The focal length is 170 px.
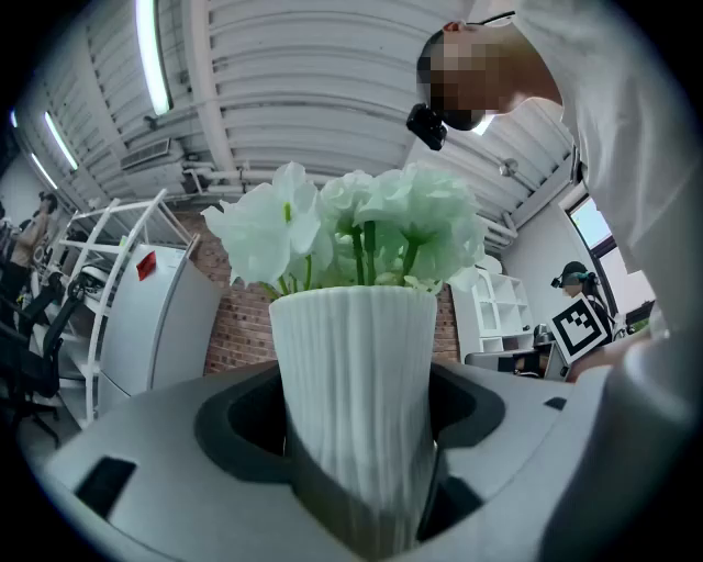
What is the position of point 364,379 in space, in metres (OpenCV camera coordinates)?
(0.005, 0.042, 0.064)

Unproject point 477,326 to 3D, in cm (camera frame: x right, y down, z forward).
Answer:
(101.8, 38.9, 114.3)

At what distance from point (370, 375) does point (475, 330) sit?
5.031ft

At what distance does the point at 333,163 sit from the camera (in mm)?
1566

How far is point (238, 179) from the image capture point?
126.7 cm

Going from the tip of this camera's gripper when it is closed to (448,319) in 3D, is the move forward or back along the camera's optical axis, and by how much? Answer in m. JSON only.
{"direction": "forward", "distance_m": 1.357}

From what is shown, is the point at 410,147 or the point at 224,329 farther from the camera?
the point at 410,147

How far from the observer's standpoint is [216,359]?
38.58 inches

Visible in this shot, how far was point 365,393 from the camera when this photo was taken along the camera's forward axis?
0.064 meters

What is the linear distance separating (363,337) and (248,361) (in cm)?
137.0

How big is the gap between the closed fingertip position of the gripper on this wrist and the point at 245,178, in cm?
183.4

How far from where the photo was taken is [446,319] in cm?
146.5

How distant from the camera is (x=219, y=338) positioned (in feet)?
3.432

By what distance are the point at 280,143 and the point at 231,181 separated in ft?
2.124

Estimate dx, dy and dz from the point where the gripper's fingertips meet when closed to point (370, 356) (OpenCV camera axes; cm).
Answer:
(-0.1, -2.2, -4.6)

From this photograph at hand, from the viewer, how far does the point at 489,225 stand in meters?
1.604

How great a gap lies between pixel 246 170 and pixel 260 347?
5.190 ft

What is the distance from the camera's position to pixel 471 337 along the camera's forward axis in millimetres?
1179

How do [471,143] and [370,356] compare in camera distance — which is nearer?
[370,356]

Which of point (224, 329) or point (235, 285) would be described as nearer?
point (224, 329)

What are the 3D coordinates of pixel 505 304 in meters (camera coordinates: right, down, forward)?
(1.527, 0.255, 1.298)

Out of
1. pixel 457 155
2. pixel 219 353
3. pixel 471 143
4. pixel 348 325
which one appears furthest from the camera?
pixel 457 155

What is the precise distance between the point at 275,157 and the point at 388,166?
1.235 metres

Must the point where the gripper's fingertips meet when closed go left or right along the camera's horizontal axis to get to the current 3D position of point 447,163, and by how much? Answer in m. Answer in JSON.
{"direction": "right", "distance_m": 1.011}

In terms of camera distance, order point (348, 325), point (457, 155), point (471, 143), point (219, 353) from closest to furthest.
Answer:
point (348, 325) < point (219, 353) < point (471, 143) < point (457, 155)

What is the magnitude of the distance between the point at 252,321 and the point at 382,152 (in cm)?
196.4

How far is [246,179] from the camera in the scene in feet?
4.191
